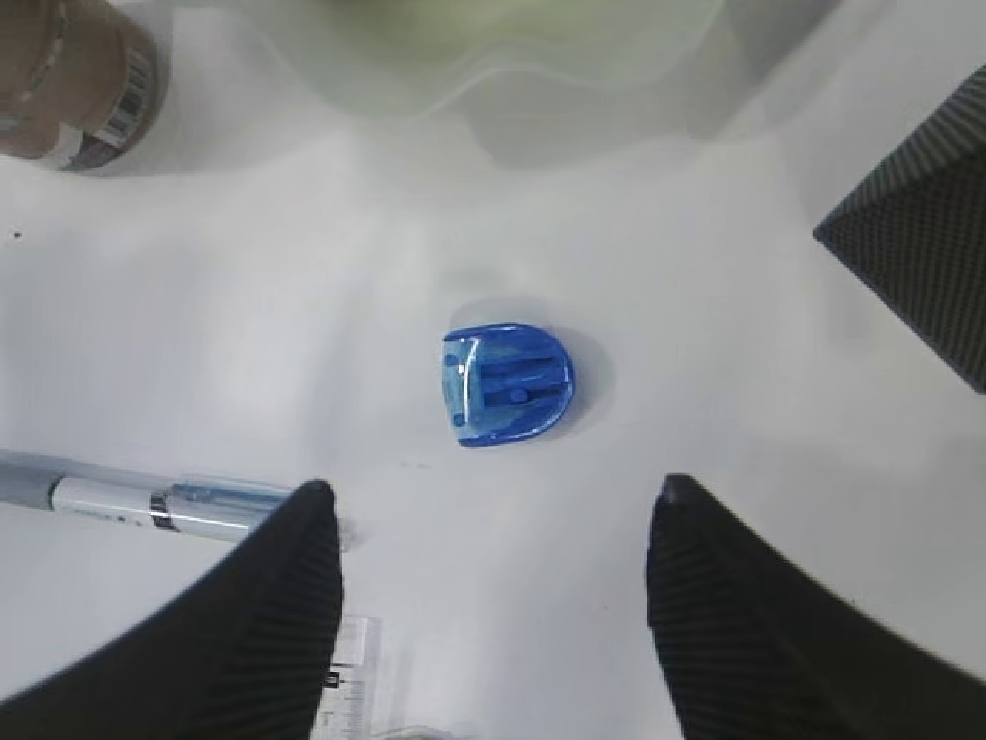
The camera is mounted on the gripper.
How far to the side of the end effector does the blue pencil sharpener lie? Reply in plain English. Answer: That's 0.3 inches to the right.
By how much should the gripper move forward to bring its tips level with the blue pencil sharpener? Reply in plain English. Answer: Around 4.1 inches to go.
